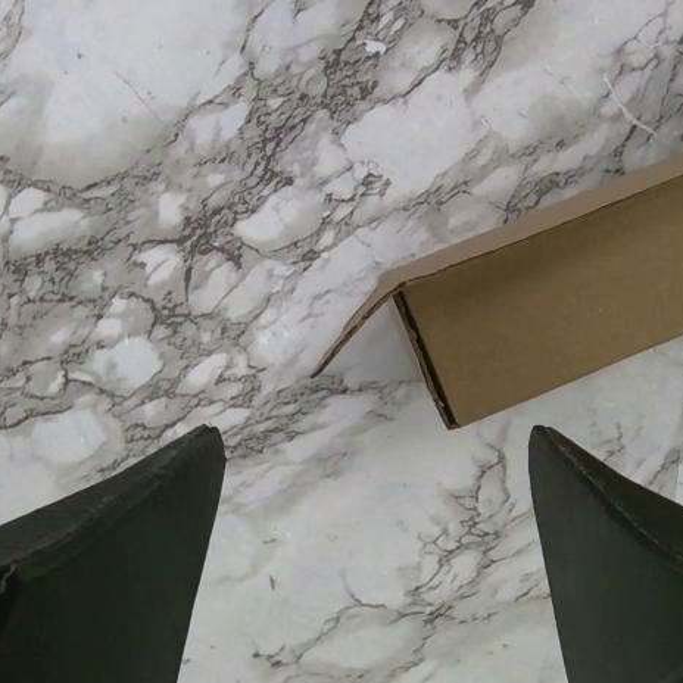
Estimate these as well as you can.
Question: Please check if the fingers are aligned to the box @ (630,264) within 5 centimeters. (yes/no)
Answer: no

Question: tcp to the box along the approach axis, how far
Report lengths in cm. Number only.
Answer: 6

